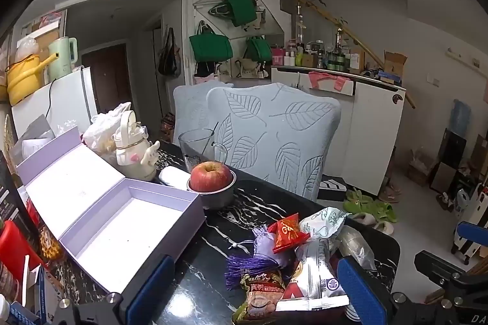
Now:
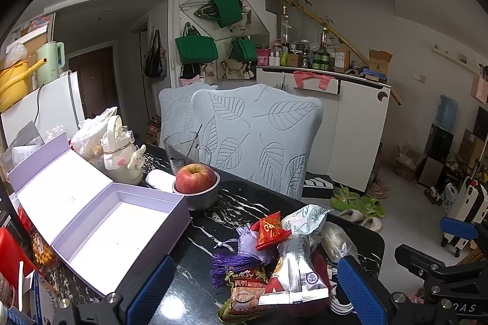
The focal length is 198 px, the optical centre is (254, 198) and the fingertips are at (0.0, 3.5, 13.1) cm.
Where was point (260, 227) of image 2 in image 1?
[278, 229]
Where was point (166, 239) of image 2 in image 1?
[179, 238]
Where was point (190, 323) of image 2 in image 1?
out of view
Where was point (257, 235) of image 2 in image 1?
[274, 237]
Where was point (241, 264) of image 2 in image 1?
[257, 267]
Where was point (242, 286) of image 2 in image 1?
[258, 291]
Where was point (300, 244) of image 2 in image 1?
[321, 248]
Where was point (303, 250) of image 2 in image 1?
[324, 255]
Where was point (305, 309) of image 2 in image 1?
[321, 316]
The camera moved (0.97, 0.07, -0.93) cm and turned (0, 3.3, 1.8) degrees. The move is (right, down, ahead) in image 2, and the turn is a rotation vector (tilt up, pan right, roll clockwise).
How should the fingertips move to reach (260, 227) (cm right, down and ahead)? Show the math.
Match in image 1: (278, 229)
Lens distortion: small
Without the rotation = (278, 229) rotated by (0, -3.3, -1.8) degrees = (267, 228)
Disparity in x = 267 − 260 = 7 px, too small to triangulate
Depth ≈ 27.9 cm
Right of the camera = (x − centre x) × depth ÷ focal length = (260 − 254) × 27.9 ÷ 198 = 0.8 cm
Down from the camera = (y − centre y) × depth ÷ focal length = (227 − 198) × 27.9 ÷ 198 = 4.1 cm
Offset = (right, down, depth) − fingertips = (0.8, 4.1, 27.9) − (0.0, 3.5, 13.1) = (0.8, 0.6, 14.8) cm
Would closing now pinch that exact spot? no
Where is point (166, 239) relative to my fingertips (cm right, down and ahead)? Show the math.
Match in image 1: (179, 238)
Lens distortion: small
Without the rotation = (179, 238) rotated by (0, -3.3, -1.8) degrees = (167, 242)
Disparity in y = 242 − 239 = 3 px, too small to triangulate
Depth ≈ 29.5 cm
Right of the camera ≈ -14.2 cm
Down from the camera ≈ 6.8 cm
Offset = (right, down, depth) − fingertips = (-14.2, 6.8, 29.5) − (0.0, 3.5, 13.1) = (-14.2, 3.3, 16.4) cm
Would closing now pinch that exact spot? no
